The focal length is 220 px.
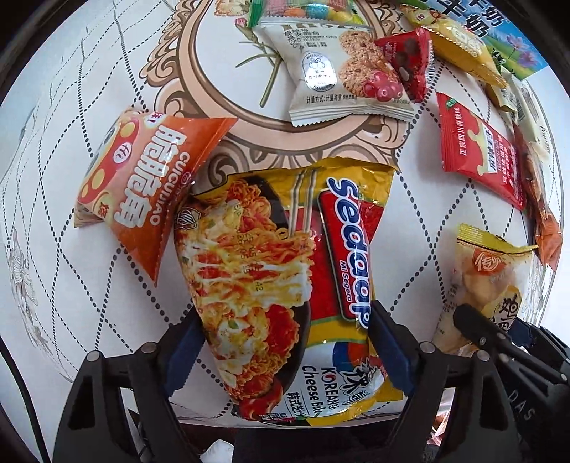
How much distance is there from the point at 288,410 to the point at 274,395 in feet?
0.045

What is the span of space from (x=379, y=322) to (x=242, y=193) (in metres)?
0.081

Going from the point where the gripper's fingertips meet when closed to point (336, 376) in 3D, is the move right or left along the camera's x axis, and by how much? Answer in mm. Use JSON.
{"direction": "right", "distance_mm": 23}

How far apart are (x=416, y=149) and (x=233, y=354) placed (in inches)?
7.10

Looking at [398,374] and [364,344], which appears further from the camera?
[364,344]

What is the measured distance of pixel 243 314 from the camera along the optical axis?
0.083 meters

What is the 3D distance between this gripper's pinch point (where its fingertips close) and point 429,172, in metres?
0.144

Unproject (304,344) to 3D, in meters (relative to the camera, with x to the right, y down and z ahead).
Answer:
(0.007, 0.042, 0.082)

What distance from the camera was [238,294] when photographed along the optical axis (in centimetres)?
8.3

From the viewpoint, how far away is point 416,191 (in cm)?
14.0

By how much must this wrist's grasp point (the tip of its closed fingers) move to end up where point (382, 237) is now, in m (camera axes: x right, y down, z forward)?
(0.066, -0.038, 0.010)

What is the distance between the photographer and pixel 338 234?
8.5 centimetres

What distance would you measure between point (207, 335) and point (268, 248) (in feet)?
0.155

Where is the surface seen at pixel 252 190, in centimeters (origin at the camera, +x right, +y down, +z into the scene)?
(-1.4, -2.2, 8.9)

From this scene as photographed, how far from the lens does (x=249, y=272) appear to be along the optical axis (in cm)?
8.3

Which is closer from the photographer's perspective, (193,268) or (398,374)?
(398,374)

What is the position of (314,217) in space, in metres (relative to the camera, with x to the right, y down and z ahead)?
(0.011, -0.010, 0.085)

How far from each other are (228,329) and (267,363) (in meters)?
0.022

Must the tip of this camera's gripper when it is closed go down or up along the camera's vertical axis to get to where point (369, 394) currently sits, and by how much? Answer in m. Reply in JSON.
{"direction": "down", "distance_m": 0.045}

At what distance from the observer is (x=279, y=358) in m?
0.083

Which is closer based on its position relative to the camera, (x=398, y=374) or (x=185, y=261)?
(x=398, y=374)

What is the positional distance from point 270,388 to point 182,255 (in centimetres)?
7.2

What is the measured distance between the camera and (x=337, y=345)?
81mm

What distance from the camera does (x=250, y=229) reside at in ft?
0.274

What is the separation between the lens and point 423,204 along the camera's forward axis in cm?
14.1
